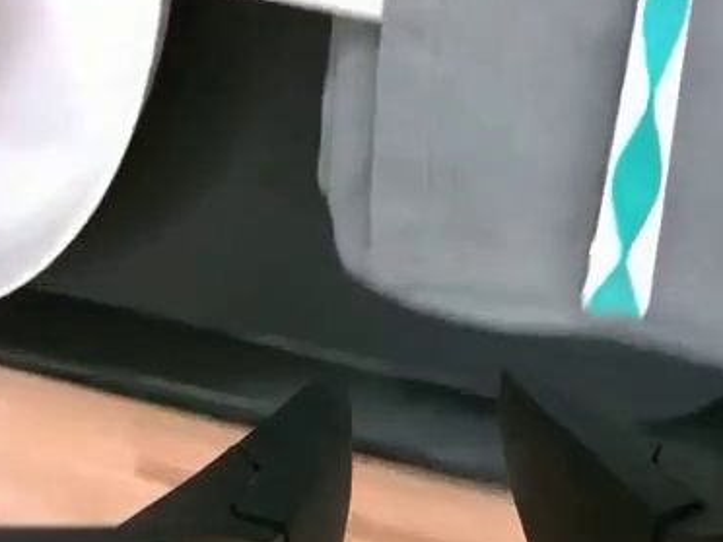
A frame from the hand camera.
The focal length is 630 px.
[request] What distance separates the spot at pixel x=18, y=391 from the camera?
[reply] About 25.3 centimetres
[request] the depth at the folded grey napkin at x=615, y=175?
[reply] About 14.7 centimetres
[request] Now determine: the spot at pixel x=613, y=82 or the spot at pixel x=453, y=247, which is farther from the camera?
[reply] The spot at pixel x=453, y=247
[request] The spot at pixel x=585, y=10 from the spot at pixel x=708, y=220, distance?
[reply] About 5.6 centimetres
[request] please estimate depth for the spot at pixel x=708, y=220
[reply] About 14.6 centimetres
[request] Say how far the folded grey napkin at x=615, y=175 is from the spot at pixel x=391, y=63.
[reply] About 6.0 centimetres
